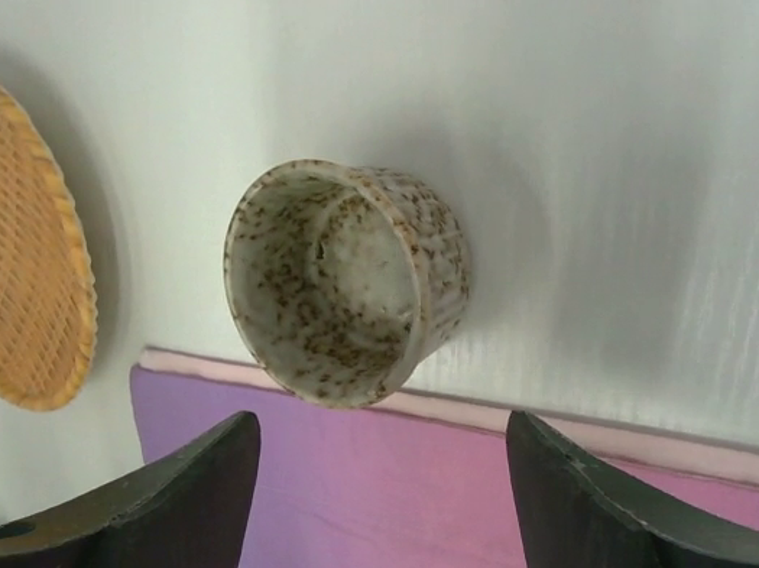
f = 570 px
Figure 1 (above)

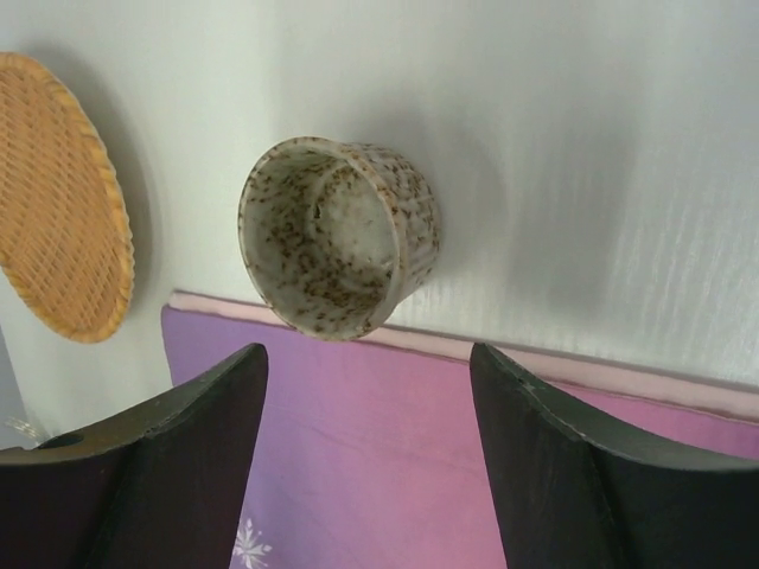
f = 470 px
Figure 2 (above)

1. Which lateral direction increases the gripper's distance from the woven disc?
Right.
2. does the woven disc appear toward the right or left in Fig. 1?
Left.
